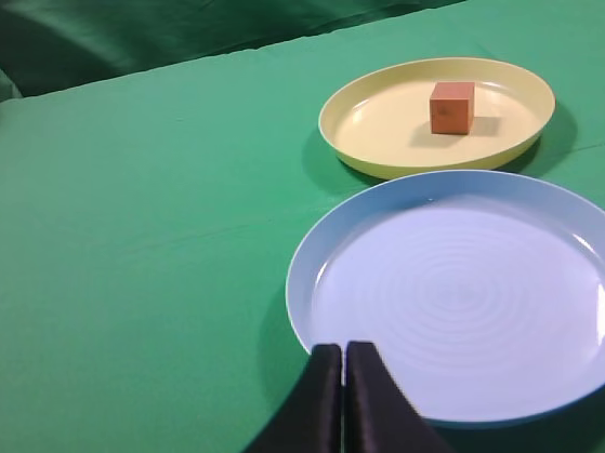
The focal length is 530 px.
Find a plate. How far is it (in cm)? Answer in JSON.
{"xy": [369, 125], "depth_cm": 49.3}
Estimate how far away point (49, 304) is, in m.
0.37
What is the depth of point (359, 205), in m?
0.37
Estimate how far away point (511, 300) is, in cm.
30.9
